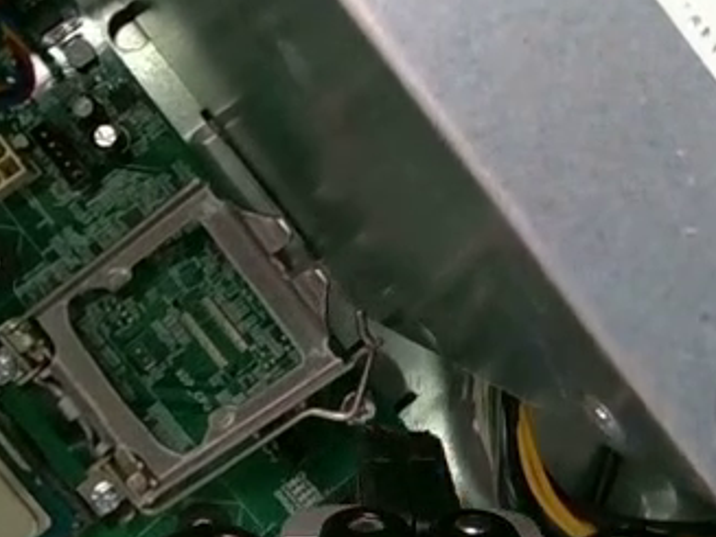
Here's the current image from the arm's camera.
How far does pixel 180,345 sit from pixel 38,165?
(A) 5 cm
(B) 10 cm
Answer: A
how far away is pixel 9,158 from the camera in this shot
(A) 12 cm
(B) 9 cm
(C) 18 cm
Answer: C
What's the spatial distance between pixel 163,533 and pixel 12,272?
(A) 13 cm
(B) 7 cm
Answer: B
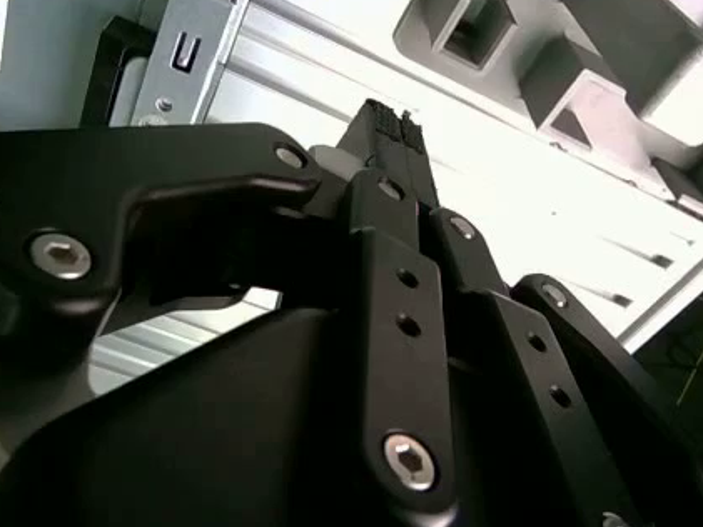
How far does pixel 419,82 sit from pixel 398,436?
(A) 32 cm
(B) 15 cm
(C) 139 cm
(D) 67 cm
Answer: A
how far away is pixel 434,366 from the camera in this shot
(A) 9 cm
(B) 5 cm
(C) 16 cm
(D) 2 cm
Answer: A
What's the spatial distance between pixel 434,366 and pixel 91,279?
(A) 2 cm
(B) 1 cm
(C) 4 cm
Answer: C
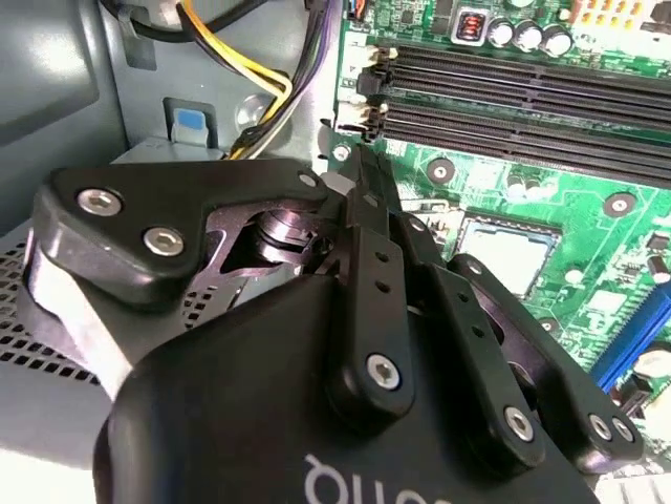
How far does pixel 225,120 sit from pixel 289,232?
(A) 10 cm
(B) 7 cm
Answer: A
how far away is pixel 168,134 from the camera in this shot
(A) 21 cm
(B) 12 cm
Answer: A
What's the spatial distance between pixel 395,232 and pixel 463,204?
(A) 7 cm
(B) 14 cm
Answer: A
